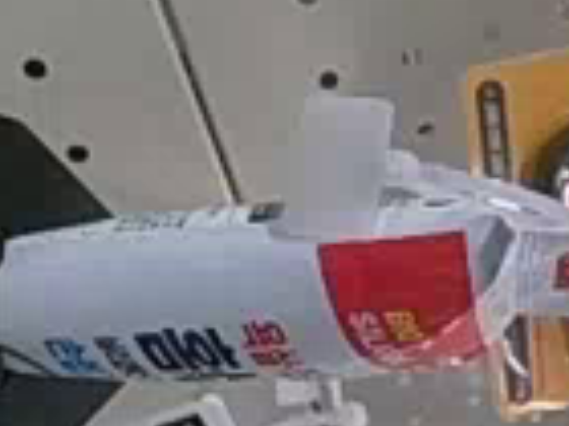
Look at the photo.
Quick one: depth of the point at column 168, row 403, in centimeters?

23.8

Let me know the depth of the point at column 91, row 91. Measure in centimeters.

29.0

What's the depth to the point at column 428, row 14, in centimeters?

29.6

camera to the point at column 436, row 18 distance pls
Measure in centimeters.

29.7

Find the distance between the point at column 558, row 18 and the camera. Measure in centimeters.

30.4

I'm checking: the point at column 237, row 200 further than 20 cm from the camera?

yes

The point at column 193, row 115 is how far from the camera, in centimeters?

30.0

